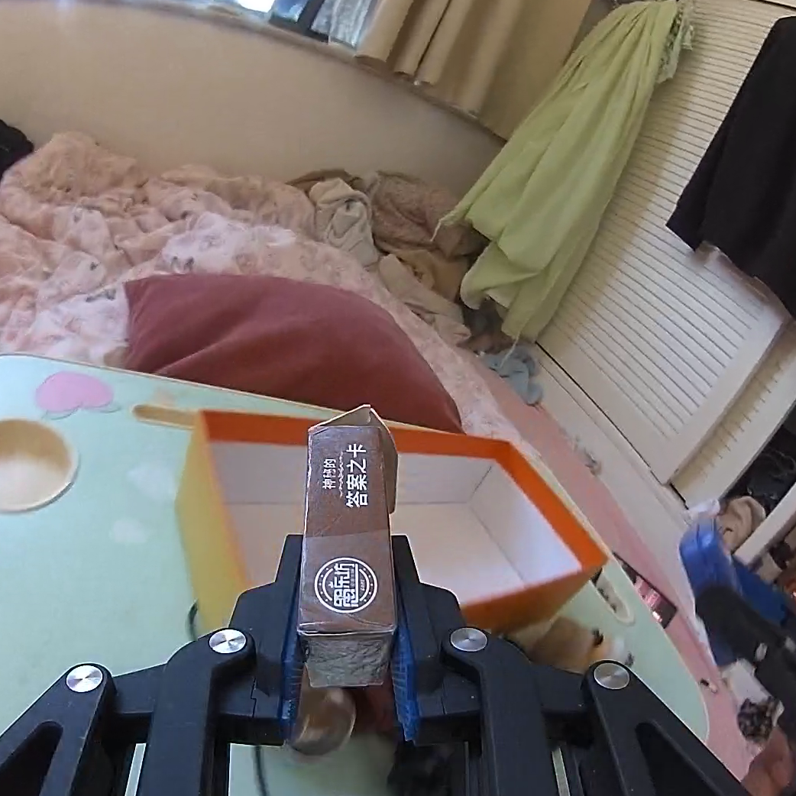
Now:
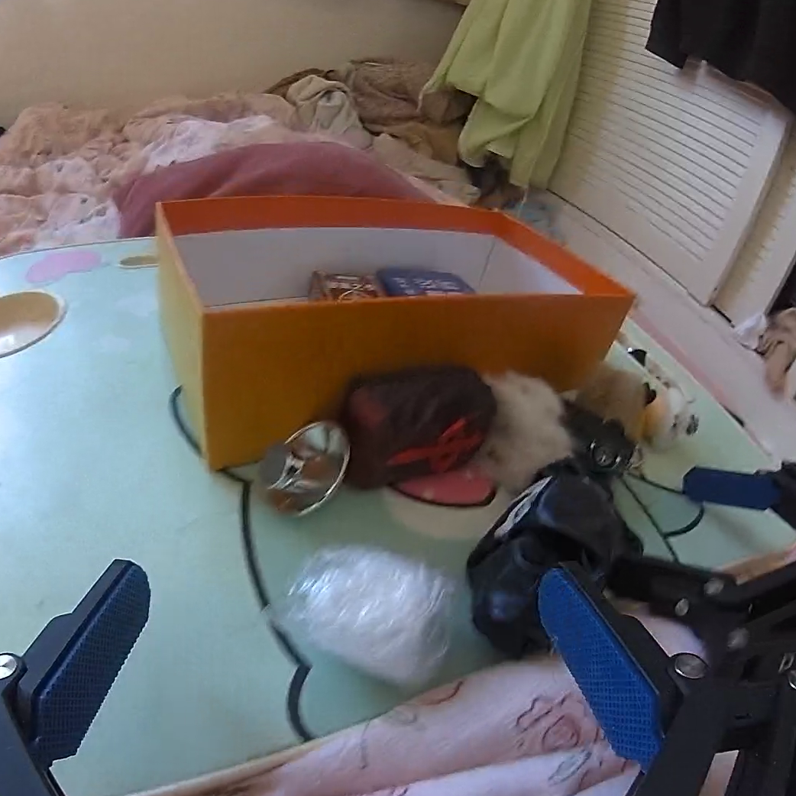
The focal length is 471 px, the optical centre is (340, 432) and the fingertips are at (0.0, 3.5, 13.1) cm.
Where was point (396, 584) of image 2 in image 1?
out of view
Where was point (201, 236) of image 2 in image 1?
[236, 446]
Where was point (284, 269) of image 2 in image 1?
[305, 485]
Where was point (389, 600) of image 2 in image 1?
out of view
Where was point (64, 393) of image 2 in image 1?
[77, 589]
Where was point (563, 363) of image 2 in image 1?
[530, 618]
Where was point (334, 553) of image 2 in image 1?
out of view
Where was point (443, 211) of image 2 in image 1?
[456, 438]
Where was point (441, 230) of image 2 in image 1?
[449, 455]
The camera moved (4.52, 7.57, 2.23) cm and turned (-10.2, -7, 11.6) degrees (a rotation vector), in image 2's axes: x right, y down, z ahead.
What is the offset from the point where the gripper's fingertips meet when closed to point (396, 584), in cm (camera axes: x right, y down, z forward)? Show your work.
In image 1: out of view, so can't triangulate
Depth ≈ 11.7 cm
Right of the camera ≈ 1.5 cm
Down from the camera ≈ 3.9 cm
From the fingertips = (right, down, depth) − fingertips = (1.5, 3.9, 11.7) − (0.0, 3.5, 13.1) = (1.5, 0.4, -1.4) cm
Between the fingers? yes
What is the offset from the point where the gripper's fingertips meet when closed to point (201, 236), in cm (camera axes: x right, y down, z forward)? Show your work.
In image 1: (236, 446)
Lens distortion: too large to triangulate
Depth ≈ 22.6 cm
Right of the camera ≈ -7.3 cm
Down from the camera ≈ -10.4 cm
From the fingertips = (right, down, depth) − fingertips = (-7.3, -10.4, 22.6) − (0.0, 3.5, 13.1) = (-7.3, -13.9, 9.5) cm
Between the fingers? no
